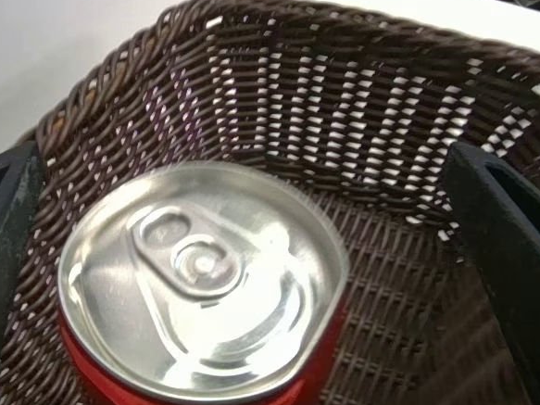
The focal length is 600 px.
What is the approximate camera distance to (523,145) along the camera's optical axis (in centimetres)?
27.6

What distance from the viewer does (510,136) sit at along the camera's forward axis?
28.4 centimetres

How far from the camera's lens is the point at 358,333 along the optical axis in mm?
298

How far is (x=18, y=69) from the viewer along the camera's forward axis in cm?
33.0

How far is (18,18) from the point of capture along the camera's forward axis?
314 mm

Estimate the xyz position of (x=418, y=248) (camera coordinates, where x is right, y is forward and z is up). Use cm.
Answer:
(7.8, 33.5, -2.4)

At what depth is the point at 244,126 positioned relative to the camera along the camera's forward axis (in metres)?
0.365

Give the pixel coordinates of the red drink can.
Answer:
(203, 357)

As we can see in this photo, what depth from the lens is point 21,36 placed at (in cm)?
32.2

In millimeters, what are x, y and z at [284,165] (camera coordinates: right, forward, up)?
(8, 366, 23)

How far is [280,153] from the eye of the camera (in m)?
0.364

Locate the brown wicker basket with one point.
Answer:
(344,37)
